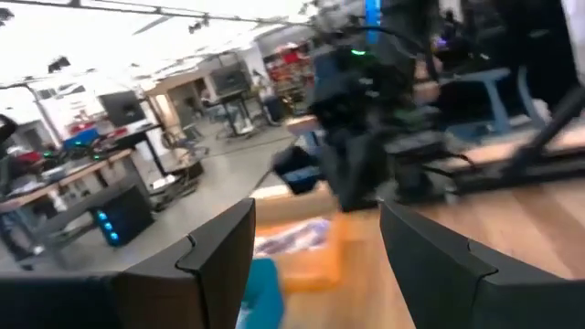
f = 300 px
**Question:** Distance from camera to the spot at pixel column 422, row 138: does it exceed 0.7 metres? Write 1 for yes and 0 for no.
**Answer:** 0

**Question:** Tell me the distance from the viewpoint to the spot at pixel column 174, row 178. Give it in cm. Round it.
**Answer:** 418

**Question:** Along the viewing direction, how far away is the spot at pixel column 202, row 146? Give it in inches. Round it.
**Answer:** 222

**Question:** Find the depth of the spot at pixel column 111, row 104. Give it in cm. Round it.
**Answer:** 350

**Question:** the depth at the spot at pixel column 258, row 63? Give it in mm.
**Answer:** 5781

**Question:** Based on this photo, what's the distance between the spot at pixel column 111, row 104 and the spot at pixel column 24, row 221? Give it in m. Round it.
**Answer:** 1.52

